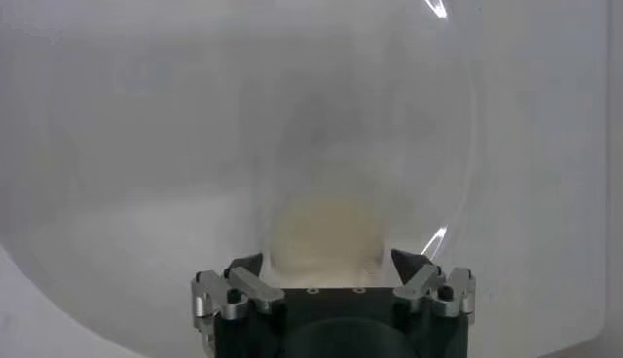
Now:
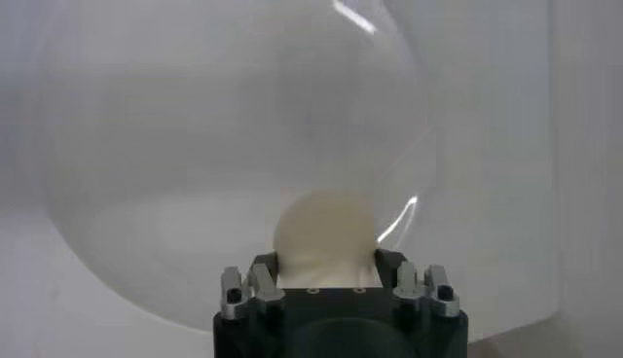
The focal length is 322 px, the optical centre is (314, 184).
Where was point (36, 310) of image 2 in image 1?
out of view
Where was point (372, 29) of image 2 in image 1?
out of view
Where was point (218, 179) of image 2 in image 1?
[215, 179]
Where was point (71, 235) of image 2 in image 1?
[23, 253]
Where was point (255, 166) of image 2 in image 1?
[260, 164]
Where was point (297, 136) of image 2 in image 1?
[312, 127]
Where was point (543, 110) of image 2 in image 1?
[597, 99]
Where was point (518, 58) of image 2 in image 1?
[572, 37]
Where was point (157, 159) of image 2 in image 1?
[137, 153]
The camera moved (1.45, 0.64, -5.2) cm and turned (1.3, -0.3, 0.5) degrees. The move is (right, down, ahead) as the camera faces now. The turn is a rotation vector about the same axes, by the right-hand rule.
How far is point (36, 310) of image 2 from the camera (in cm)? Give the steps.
Match in image 1: out of view, so can't triangulate
Estimated depth ≈ 24.3 cm
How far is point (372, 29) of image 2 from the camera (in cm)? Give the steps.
Match in image 1: out of view, so can't triangulate
Estimated depth ≈ 27.5 cm
